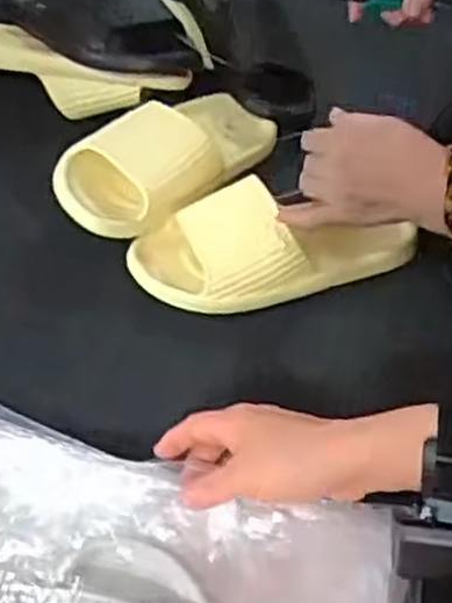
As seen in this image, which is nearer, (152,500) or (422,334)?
(152,500)

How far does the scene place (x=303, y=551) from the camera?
518 millimetres

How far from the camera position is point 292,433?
0.467 meters

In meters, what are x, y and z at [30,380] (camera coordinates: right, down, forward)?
(-0.156, 0.062, 0.690)

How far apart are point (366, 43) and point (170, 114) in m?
0.208

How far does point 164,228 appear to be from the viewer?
70.1 cm

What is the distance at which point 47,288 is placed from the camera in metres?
0.675

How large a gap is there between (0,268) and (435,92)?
1.576 feet

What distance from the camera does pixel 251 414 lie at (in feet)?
1.608

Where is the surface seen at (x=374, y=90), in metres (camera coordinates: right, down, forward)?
(0.155, -0.221, 0.858)

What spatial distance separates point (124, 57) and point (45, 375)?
0.307m

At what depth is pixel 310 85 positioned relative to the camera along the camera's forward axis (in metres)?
0.860

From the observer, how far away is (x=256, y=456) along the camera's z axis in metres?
0.469

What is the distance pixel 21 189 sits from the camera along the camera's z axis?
0.684m

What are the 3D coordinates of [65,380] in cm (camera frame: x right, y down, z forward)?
(-12.9, 6.3, 69.3)

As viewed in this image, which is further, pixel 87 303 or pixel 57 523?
pixel 87 303

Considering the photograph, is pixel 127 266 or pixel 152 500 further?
pixel 127 266

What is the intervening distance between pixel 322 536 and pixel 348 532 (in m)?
0.016

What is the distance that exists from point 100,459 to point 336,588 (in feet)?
0.551

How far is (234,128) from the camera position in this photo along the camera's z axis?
0.828 m

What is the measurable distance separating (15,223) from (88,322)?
9.7 centimetres
